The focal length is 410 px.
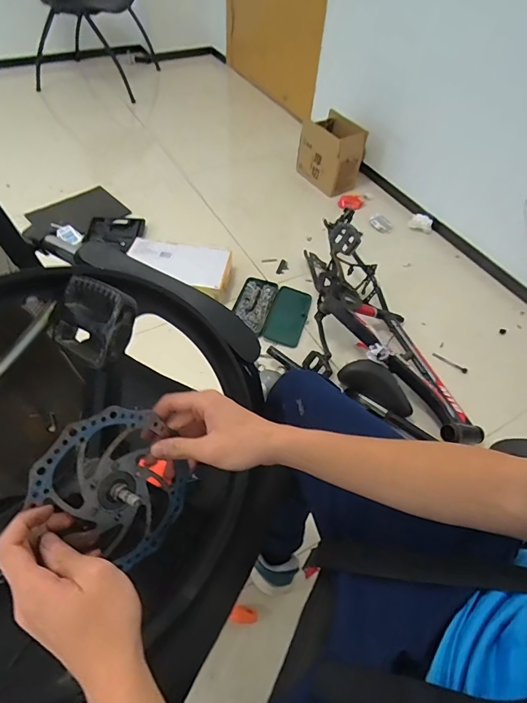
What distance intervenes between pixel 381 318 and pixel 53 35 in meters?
2.13

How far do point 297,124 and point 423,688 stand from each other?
2.27 m

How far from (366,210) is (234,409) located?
1.57 m

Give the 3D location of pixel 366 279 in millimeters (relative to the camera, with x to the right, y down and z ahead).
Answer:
(357, -249, 1433)

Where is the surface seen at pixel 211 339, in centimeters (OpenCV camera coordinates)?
(-6.3, -1.5, 50.3)

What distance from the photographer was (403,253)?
1639 mm

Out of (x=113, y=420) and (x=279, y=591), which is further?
(x=279, y=591)

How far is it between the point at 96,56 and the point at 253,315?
176.6 cm

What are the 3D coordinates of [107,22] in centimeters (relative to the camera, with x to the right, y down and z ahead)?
(-80.4, -169.1, 212.2)

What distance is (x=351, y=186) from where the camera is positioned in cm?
182.2

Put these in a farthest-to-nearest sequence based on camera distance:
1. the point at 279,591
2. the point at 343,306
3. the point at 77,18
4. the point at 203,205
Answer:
1. the point at 77,18
2. the point at 203,205
3. the point at 343,306
4. the point at 279,591

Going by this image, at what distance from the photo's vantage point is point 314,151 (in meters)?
1.74

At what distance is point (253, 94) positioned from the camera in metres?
2.27

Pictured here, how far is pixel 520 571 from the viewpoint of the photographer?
0.41 metres

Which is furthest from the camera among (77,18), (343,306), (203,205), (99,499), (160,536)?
(77,18)

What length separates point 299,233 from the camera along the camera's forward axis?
165.6cm

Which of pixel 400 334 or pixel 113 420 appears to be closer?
pixel 113 420

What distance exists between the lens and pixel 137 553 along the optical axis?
1.303ft

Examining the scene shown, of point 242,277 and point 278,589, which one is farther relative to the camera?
point 242,277

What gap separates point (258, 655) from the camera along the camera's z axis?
0.83m

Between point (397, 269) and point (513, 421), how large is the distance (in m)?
0.66

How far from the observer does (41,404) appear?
45.5 centimetres

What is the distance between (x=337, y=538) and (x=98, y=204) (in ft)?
5.30
